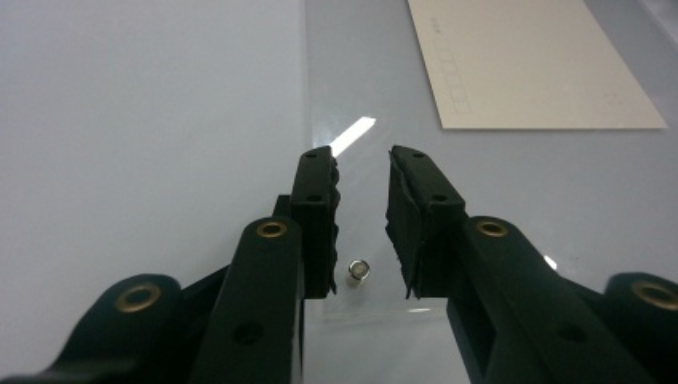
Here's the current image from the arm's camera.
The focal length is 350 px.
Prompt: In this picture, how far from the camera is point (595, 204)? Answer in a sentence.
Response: The camera sees point (595, 204) at a depth of 169 millimeters.

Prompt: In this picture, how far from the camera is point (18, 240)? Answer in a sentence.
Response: The camera sees point (18, 240) at a depth of 136 millimeters.

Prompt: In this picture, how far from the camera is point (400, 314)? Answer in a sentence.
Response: The camera sees point (400, 314) at a depth of 136 millimeters.

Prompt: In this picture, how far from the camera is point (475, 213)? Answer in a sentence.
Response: The camera sees point (475, 213) at a depth of 160 millimeters.

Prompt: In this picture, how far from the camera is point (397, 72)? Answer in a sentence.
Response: The camera sees point (397, 72) at a depth of 201 millimeters.

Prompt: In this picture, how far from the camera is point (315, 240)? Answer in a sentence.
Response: The camera sees point (315, 240) at a depth of 83 millimeters.

